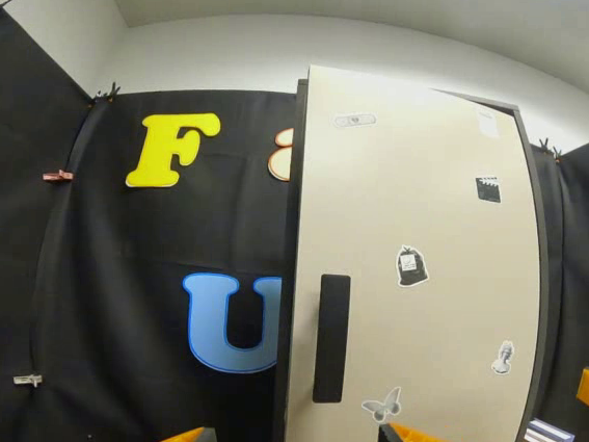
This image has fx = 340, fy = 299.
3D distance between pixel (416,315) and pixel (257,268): 22 in
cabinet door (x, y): (409,312)
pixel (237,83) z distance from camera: 45 in
